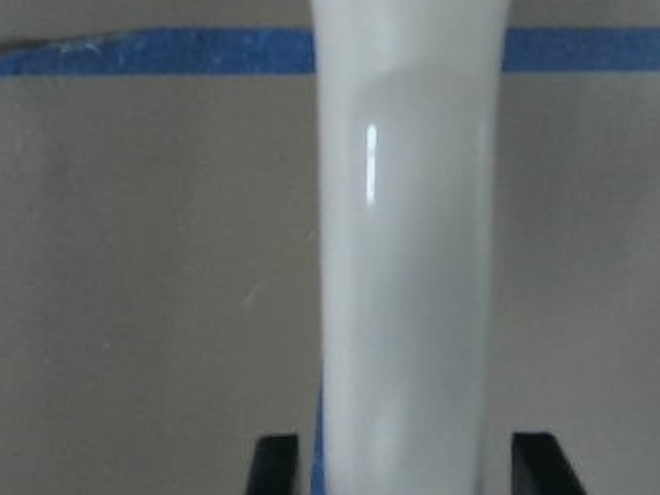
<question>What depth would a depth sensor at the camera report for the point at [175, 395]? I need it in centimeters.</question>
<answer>23cm</answer>
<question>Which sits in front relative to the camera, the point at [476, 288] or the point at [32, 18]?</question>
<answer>the point at [476, 288]</answer>
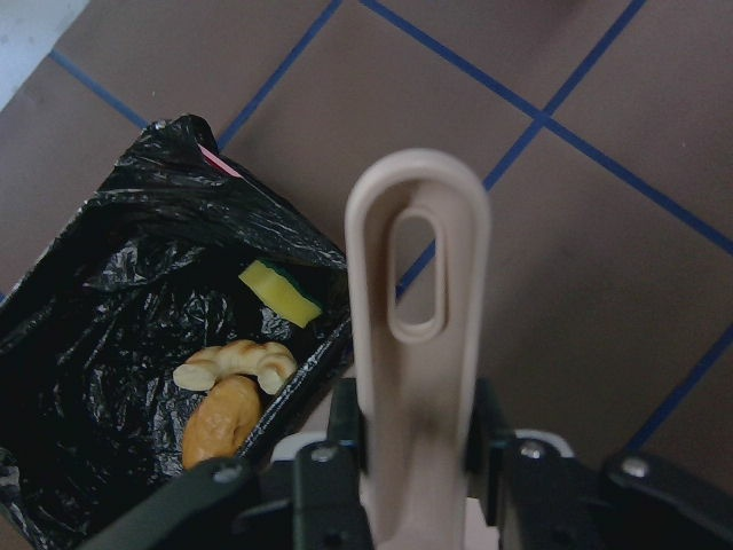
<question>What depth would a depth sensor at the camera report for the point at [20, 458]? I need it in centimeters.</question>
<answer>44cm</answer>
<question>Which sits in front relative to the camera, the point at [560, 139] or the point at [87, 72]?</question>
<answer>the point at [560, 139]</answer>
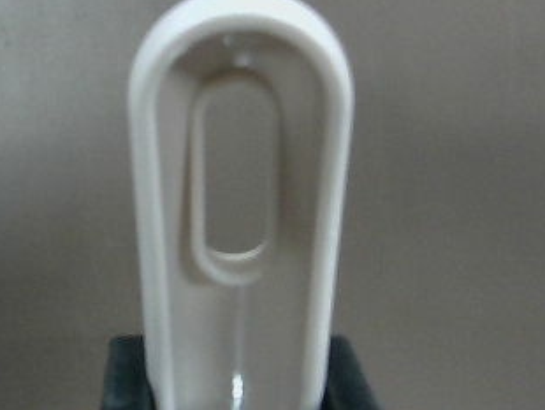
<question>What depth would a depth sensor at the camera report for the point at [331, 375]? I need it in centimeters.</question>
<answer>14cm</answer>
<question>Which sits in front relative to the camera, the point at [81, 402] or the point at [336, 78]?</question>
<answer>the point at [336, 78]</answer>
